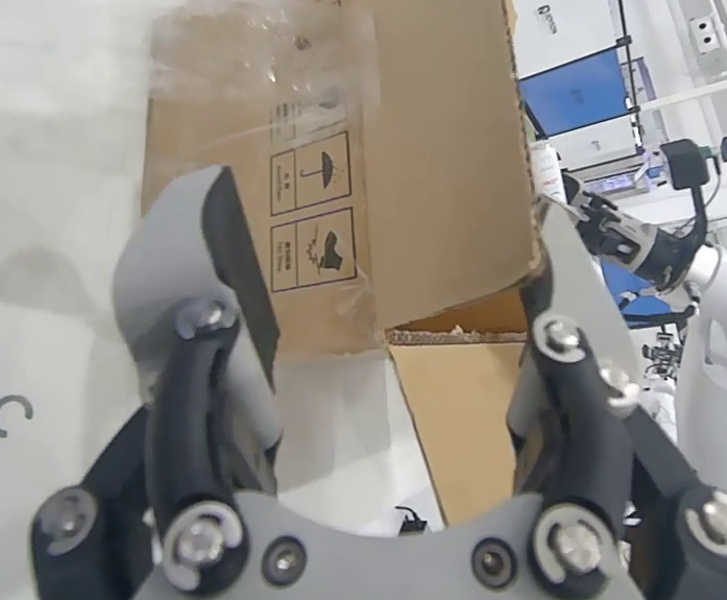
does the surface at (54,197) sit further than 14 centimetres away from the lens
Answer yes or no. Yes
Camera distance of the surface at (108,189)? 29.1 centimetres
Is it the surface at (3,527) or the surface at (497,568) that's closer to the camera? The surface at (497,568)
